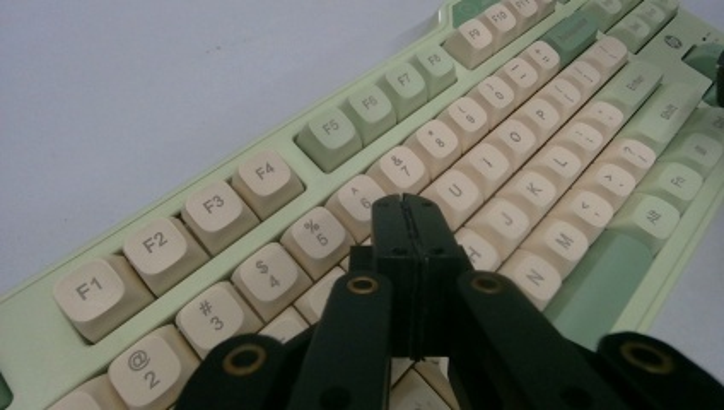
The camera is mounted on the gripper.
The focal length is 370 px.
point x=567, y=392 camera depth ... 5 centimeters.
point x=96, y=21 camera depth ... 20 centimeters.
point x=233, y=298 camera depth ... 10 centimeters.
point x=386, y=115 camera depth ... 14 centimeters.
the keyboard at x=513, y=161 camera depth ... 14 centimeters.
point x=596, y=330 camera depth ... 11 centimeters.
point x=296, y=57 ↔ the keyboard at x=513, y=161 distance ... 13 centimeters.
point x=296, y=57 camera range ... 20 centimeters.
